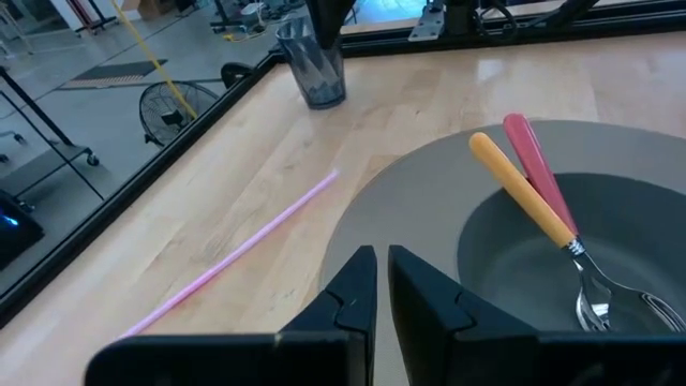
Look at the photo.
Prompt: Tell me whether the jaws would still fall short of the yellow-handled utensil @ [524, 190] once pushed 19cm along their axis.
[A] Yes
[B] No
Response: B

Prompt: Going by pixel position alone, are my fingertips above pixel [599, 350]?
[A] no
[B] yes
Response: B

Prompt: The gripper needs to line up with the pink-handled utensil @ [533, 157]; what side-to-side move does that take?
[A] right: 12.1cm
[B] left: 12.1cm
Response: A

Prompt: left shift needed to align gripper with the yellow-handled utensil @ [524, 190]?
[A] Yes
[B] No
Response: B

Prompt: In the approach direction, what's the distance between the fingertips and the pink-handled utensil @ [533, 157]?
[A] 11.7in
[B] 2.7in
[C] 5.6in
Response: C

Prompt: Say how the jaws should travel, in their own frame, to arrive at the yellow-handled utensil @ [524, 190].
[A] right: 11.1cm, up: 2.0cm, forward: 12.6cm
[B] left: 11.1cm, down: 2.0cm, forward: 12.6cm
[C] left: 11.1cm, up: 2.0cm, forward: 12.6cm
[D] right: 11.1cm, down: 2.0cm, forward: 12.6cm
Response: D

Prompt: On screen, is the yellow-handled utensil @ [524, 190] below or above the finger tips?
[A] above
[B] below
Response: A

